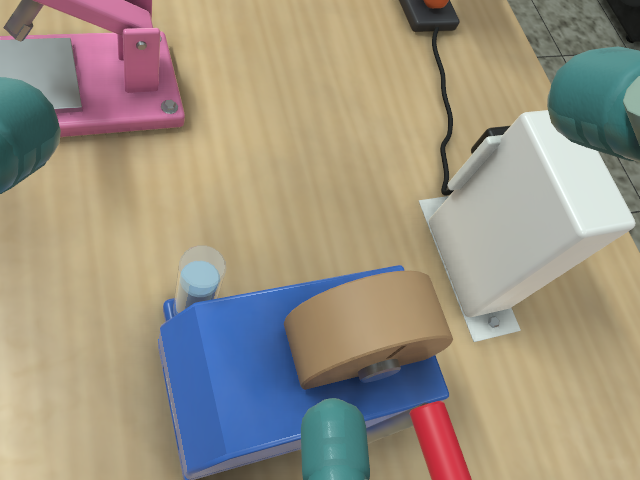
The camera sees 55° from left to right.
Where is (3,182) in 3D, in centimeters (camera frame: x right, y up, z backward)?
(-5.3, 1.0, -10.2)

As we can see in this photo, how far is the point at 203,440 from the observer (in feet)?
1.464

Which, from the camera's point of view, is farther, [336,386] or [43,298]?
[43,298]

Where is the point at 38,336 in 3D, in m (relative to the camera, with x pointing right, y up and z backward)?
(-0.243, -0.083, -0.526)

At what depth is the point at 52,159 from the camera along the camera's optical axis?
0.602 meters

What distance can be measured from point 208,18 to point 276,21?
8.5cm

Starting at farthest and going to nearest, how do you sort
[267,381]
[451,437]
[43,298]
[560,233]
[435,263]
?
[435,263] > [43,298] > [560,233] > [267,381] > [451,437]

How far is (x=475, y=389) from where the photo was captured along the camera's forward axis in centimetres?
61.0

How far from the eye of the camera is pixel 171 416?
521mm

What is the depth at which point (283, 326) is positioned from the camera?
1.578 feet

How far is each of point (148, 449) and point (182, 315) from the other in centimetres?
12.5

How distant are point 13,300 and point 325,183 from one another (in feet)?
1.078

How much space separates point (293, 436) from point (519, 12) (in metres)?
2.261

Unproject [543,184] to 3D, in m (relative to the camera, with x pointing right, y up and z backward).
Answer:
(0.184, 0.046, -0.501)

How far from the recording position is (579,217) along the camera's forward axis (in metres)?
0.476

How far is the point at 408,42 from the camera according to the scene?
805 mm

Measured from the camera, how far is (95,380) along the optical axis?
0.522 m

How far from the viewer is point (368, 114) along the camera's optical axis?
0.733 meters

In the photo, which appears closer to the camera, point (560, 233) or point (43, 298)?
point (560, 233)

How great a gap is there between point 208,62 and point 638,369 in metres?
0.593

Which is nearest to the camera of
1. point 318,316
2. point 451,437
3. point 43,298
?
point 451,437

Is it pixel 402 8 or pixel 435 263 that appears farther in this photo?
pixel 402 8

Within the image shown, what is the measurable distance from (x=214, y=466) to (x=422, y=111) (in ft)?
1.622
